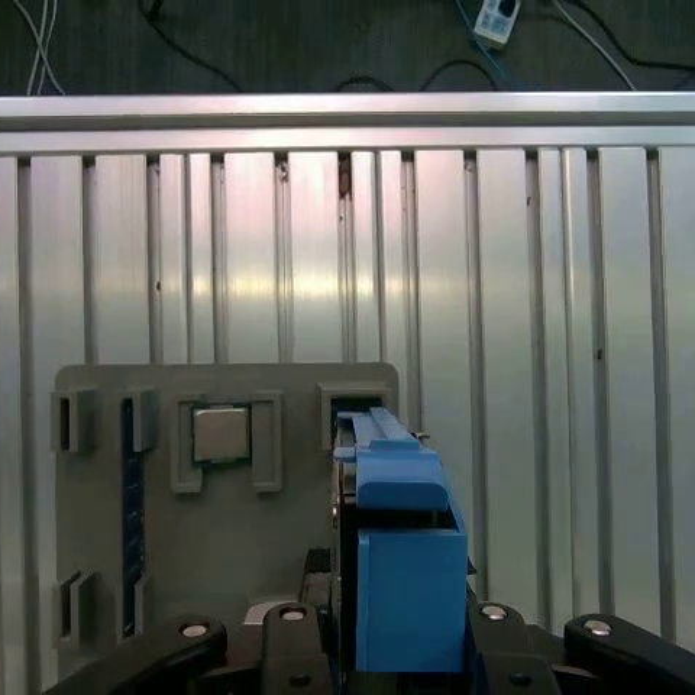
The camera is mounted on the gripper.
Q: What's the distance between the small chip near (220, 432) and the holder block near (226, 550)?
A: 7.3 centimeters
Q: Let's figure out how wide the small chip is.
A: 3.3 centimeters
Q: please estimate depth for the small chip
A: 34.0 centimeters
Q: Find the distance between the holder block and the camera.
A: 34.7 centimeters
